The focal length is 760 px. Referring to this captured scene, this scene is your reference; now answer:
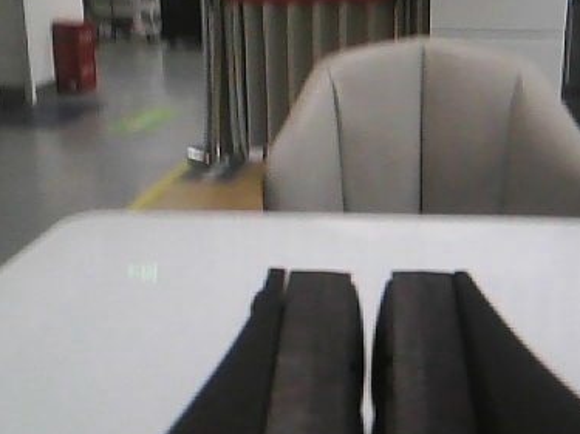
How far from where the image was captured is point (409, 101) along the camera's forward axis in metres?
1.15

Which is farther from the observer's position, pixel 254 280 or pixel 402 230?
pixel 402 230

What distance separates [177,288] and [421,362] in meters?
0.62

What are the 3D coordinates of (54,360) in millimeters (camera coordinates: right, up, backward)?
(-169, -103, -589)

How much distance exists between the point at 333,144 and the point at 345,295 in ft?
3.33

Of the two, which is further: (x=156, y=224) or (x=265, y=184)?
(x=265, y=184)

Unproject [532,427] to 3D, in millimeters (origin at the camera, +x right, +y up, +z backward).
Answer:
(24, -21, -76)

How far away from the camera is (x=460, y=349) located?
0.320ft

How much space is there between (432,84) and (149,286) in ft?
2.02

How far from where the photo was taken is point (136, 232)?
0.83m

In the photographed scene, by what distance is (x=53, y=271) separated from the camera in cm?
73.4

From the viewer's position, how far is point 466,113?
1121 mm

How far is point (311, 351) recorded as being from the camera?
0.315 feet

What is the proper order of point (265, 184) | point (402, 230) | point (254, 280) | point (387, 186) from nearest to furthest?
point (254, 280) < point (402, 230) < point (265, 184) < point (387, 186)

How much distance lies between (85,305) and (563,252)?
460 mm

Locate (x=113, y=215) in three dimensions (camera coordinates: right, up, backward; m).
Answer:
(-0.196, 0.003, -0.884)

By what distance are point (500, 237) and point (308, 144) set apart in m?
0.36

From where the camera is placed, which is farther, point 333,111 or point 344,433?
point 333,111

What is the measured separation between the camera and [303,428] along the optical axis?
0.270ft

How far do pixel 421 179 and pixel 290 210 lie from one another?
228 mm

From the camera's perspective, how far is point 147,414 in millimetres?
529

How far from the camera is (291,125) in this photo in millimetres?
1091

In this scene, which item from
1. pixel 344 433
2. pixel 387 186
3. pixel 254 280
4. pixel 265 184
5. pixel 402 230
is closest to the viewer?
pixel 344 433
